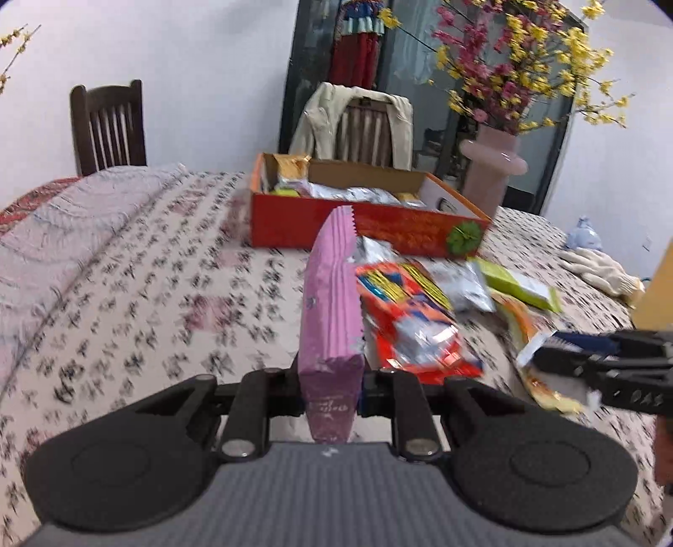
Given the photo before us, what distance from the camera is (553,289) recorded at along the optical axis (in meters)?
0.360

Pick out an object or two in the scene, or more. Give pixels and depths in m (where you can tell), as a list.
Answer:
- pink packet (332, 303)
- worktop (139, 269): 0.294 m

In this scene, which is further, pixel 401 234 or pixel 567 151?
pixel 567 151

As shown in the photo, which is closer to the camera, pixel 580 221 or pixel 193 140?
pixel 580 221

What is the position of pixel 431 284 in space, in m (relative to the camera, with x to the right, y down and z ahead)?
(0.096, 0.005, 0.292)

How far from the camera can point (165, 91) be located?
49.67 inches

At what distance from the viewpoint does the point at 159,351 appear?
215 mm

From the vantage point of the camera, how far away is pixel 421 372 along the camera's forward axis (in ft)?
0.719

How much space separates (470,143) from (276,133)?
1.419 meters

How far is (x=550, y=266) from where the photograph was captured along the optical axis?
18.88 inches

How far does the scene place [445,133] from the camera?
6.300 feet

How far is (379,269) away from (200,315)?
17.2cm

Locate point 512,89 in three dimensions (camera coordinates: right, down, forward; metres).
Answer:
(0.318, -0.333, 0.411)

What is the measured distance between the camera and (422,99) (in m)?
2.100

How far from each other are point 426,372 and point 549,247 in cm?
55.6

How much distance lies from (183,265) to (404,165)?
122.6cm

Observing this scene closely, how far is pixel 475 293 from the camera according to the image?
0.298 meters

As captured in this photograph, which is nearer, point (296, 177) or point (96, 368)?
point (96, 368)
